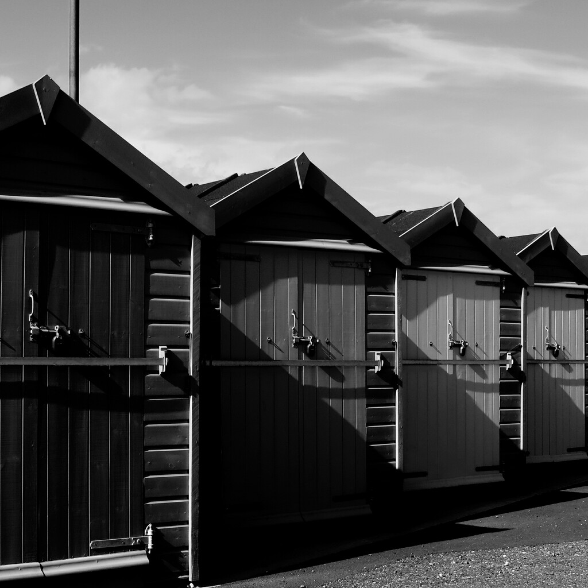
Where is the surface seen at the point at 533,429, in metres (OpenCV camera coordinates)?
(3.83, 2.17, 13.52)

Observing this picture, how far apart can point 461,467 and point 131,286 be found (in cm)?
630

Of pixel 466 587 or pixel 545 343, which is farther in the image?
pixel 545 343

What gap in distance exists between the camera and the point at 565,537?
9758 millimetres

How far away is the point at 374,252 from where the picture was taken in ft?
33.4

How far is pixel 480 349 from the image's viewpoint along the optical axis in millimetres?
12383

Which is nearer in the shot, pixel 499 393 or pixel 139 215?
pixel 139 215

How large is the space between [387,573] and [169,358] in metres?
3.00

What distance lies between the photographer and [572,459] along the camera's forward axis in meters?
14.0

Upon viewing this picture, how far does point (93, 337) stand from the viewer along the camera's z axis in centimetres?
751

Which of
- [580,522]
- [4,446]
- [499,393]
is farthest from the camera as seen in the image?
[499,393]

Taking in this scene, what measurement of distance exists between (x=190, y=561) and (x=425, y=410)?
488cm

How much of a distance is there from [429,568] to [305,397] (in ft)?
7.67

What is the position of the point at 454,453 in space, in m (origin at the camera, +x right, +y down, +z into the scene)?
(2.27, 2.27, 11.95)

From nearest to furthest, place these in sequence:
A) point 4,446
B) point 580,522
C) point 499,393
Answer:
point 4,446 < point 580,522 < point 499,393

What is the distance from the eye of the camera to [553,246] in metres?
13.8

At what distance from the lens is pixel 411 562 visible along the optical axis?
8.62 metres

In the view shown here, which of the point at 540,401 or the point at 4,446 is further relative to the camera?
the point at 540,401

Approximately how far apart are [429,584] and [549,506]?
14.3ft

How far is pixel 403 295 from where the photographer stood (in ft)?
38.1

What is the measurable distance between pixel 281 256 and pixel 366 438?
2407mm

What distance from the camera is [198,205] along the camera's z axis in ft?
26.2

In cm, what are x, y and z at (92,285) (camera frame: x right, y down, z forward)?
(-180, -7, 753)
